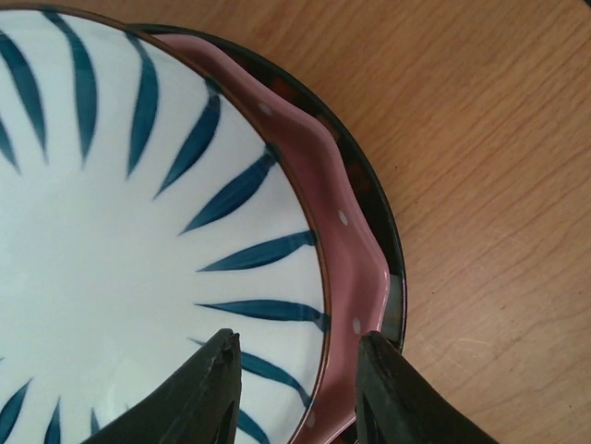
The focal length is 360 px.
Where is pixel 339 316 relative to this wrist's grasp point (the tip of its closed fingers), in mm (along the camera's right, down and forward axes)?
(15, 4, 40)

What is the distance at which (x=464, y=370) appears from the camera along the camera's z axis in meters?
0.167

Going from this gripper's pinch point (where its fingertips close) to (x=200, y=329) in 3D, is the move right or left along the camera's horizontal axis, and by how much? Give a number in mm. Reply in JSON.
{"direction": "left", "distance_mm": 38}

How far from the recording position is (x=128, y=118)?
126mm

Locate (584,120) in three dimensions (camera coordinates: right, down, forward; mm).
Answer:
(115, -40, 143)

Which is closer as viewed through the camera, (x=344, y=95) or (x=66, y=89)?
(x=66, y=89)

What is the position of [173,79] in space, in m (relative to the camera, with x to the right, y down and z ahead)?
(-0.039, -0.045, 0.115)

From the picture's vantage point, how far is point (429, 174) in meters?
0.156

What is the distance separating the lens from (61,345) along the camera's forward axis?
0.504 ft

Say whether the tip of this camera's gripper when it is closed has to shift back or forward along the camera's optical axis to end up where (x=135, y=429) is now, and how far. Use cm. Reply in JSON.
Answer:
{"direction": "back", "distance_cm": 4.5}

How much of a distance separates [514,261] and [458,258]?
2.3cm

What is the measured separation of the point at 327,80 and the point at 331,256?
0.254ft

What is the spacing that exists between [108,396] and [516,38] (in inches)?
8.77

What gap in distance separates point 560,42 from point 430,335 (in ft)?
0.434

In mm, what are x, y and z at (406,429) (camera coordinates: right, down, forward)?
(17, 33, 56)

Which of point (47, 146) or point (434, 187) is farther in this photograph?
point (434, 187)

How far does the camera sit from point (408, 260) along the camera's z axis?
0.163 metres

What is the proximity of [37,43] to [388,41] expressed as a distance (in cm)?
12.9

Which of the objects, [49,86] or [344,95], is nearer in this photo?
[49,86]

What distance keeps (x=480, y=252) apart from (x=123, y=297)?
6.03 inches

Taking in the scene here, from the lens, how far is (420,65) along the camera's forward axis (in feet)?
0.490

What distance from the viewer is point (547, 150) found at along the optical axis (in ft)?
0.481

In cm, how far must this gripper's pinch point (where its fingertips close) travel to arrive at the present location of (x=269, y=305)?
3.7

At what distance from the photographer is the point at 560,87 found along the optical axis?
0.466ft

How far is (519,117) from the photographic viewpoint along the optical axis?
14.6 cm
